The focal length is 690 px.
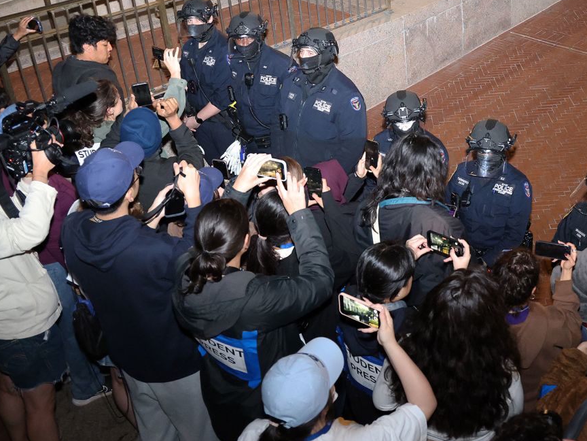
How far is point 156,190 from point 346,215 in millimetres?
1330

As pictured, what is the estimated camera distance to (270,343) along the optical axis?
11.6 ft

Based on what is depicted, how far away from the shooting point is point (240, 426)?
3.81 metres

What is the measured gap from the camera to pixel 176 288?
11.4ft

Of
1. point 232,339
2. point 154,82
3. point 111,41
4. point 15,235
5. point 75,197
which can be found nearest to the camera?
point 232,339

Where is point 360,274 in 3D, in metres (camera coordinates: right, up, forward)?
(0.34, -0.28, 3.51)

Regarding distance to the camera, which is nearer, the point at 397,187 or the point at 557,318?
the point at 557,318

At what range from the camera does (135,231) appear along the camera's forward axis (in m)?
3.71

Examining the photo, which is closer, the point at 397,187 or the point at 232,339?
the point at 232,339

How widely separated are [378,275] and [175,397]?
1.52 m

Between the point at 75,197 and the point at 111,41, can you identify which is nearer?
the point at 75,197

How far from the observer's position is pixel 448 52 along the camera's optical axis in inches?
448

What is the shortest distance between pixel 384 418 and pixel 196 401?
5.14 ft

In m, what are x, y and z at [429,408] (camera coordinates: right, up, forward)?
(0.61, -0.83, 3.03)

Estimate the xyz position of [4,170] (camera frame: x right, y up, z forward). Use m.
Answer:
(-1.93, 0.33, 4.68)

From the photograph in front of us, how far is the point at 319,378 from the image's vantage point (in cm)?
277

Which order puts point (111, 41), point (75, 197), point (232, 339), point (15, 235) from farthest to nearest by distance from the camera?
point (111, 41), point (75, 197), point (15, 235), point (232, 339)

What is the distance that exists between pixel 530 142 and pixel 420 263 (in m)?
5.64

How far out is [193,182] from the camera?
159 inches

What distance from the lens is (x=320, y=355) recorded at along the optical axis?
9.69ft

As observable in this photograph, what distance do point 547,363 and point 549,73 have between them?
8.08 metres

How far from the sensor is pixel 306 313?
348 centimetres

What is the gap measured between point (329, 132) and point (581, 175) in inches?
148
